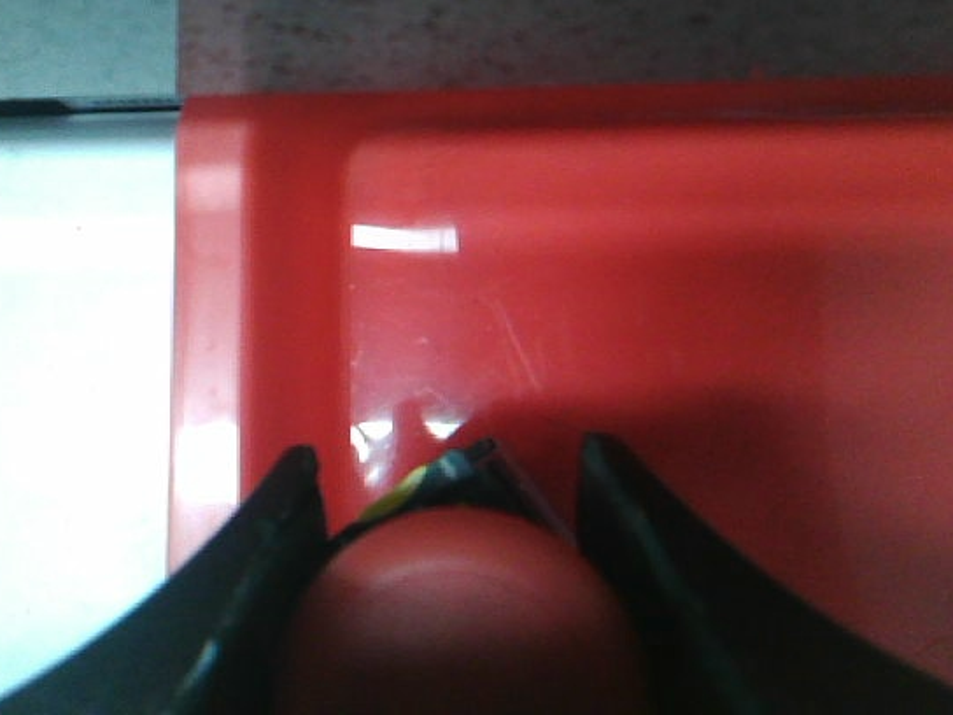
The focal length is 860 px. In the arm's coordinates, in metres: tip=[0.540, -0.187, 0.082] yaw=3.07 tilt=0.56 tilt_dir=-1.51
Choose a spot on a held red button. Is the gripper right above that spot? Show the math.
Held red button: at (461, 619)
Spot straight below the gripper: (461, 509)
Gap right in the image ~ 0.003 m
Gap up in the image ~ -0.009 m
Image right, in the arm's axes = (cos(yaw), sin(yaw)) = (cos(3.07), sin(3.07)) = (-0.997, 0.072)
Image up, in the arm's axes = (-sin(yaw), cos(yaw)) = (-0.072, -0.997)
Move = gap right * image right + gap up * image up = 0.003 * (-0.997, 0.072) + (-0.009) * (-0.072, -0.997) = (-0.002, 0.009) m
Goal = tip + move = (0.540, -0.187) + (-0.002, 0.009) = (0.538, -0.178) m
Length of the move = sqrt((-0.002)**2 + 0.009**2) = 0.009 m
Lined up (within 0.02 m)? 0.009 < 0.02, so yes
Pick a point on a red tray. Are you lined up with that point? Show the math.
Red tray: at (677, 261)
Spot straight below the gripper: (461, 509)
Gap right in the image ~ 0.040 m
Gap up in the image ~ 0.042 m
Image right, in the arm's axes = (cos(yaw), sin(yaw)) = (cos(3.07), sin(3.07)) = (-0.997, 0.072)
Image up, in the arm's axes = (-sin(yaw), cos(yaw)) = (-0.072, -0.997)
Move = gap right * image right + gap up * image up = 0.040 * (-0.997, 0.072) + 0.042 * (-0.072, -0.997) = (-0.043, -0.039) m
Goal = tip + move = (0.540, -0.187) + (-0.043, -0.039) = (0.497, -0.226) m
Length of the move = sqrt((-0.043)**2 + (-0.039)**2) = 0.058 m
Lined up (within 0.02 m)? 0.058 >= 0.02, so no
